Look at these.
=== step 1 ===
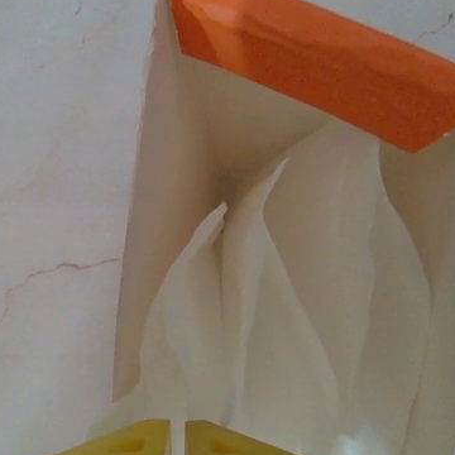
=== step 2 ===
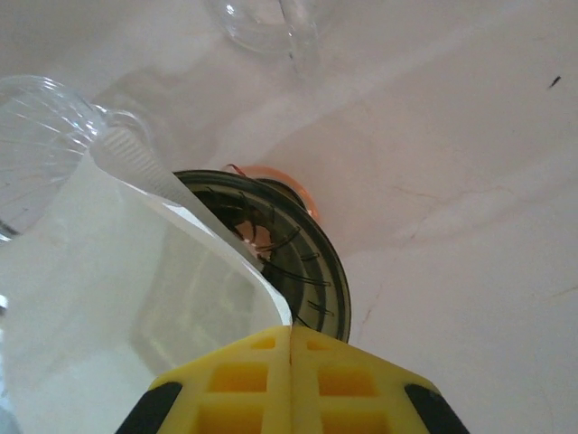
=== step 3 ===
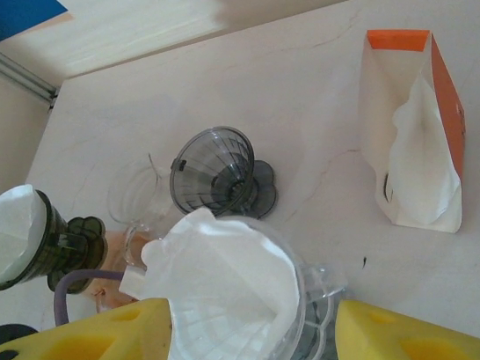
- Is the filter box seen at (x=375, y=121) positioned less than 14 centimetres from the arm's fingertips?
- Nope
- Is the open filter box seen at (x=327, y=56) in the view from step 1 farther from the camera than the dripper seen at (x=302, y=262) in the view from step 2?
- Nope
